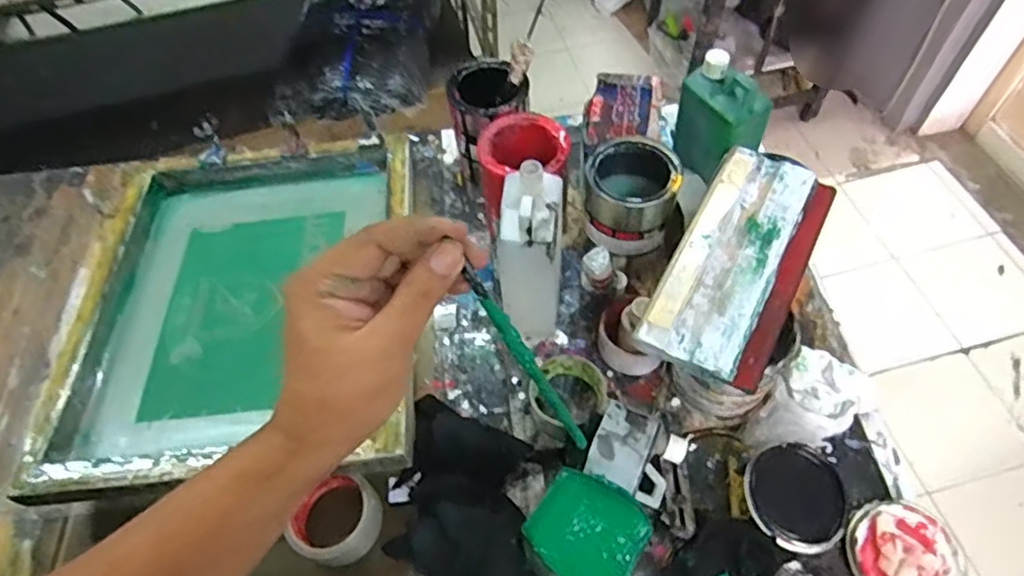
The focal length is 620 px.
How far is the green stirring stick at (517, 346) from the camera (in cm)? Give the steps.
Endpoints: (464, 266), (583, 449)
Physical size ≈ 13.5 cm
Size in pixels = √((583 - 464)² + (449 - 266)²) = 218 px
Depth = focal length · physical size / size in pixels = 620 · 13.5 / 218 = 38.4 cm
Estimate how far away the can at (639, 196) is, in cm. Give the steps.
Endpoints: (632, 136), (632, 256)
Physical size ≈ 14.5 cm
Size in pixels = 256 - 136 = 120 px
Depth = focal length · physical size / size in pixels = 620 · 14.5 / 120 = 74.9 cm
